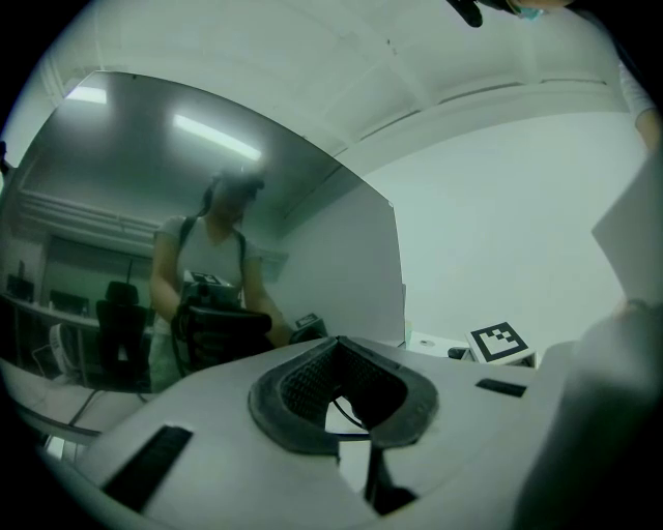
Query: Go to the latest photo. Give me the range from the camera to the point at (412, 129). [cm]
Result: about 179 centimetres
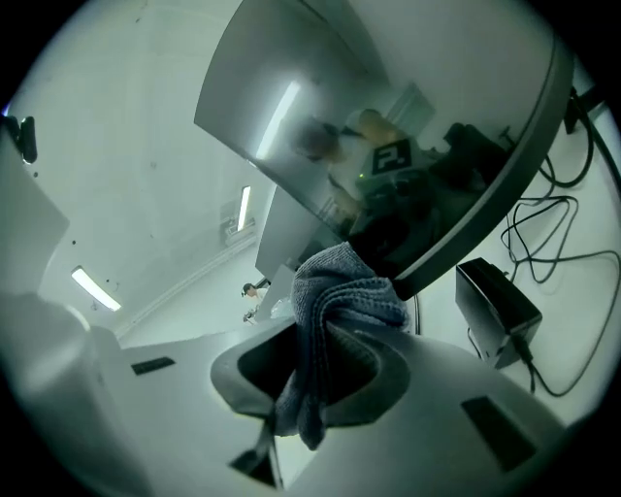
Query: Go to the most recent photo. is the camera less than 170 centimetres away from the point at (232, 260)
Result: nope
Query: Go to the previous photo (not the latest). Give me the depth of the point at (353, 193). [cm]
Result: about 27 centimetres
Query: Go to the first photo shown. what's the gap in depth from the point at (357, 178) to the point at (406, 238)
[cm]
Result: about 126 centimetres
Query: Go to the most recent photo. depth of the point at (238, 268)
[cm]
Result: about 377 centimetres
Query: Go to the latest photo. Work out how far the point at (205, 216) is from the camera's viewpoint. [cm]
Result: about 303 centimetres
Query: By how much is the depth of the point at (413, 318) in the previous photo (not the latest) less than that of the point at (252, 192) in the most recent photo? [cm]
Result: 229 centimetres
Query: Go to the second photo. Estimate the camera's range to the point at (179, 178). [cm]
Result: about 193 centimetres
